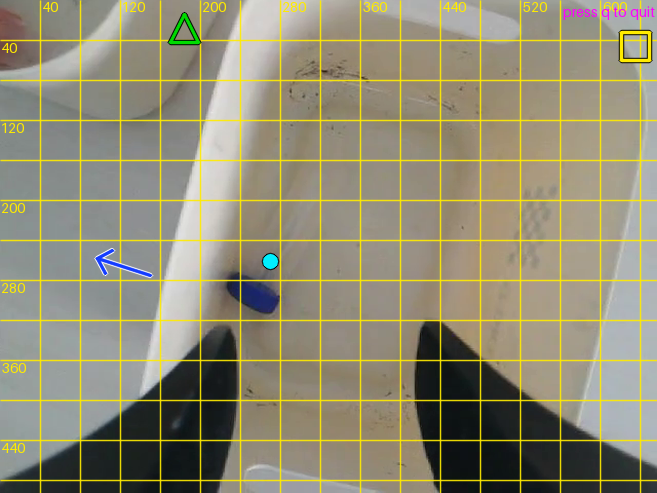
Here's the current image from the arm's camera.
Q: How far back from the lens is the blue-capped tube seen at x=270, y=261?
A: ~34cm.
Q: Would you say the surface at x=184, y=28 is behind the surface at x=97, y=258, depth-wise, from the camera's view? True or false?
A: False.
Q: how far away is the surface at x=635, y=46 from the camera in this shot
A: ~36cm.
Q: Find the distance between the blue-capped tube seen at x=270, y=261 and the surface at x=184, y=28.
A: ~15cm.
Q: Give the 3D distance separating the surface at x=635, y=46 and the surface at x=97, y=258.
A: ~40cm.
